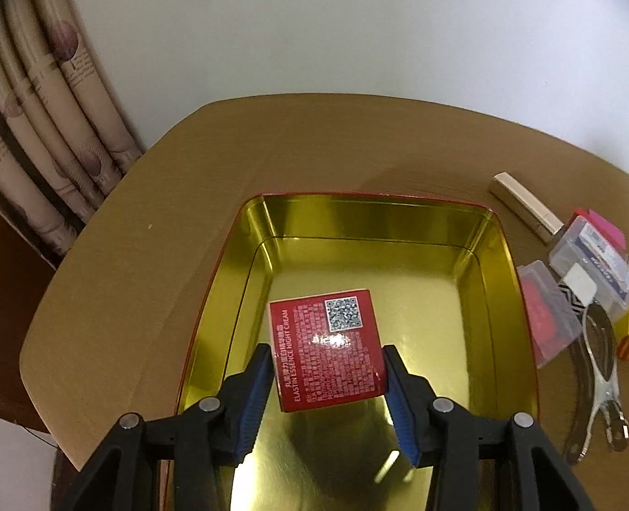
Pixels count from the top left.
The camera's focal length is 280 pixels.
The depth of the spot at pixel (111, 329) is 20.6 cm.
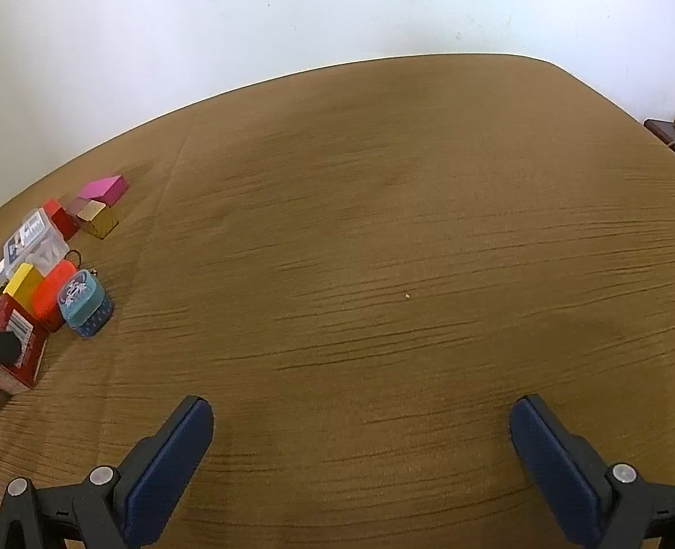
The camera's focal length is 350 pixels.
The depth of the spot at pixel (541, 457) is 7.5 cm.
